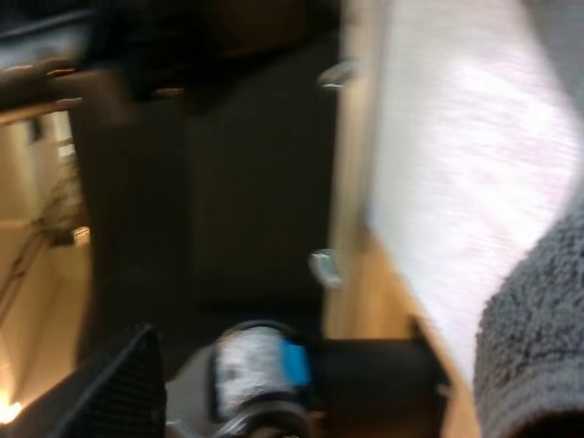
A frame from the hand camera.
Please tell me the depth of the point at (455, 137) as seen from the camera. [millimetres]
353
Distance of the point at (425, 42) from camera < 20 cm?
no
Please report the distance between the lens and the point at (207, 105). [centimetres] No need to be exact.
74
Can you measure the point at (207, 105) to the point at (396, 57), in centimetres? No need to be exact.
36
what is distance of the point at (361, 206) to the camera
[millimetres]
552
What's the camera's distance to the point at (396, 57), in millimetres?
450
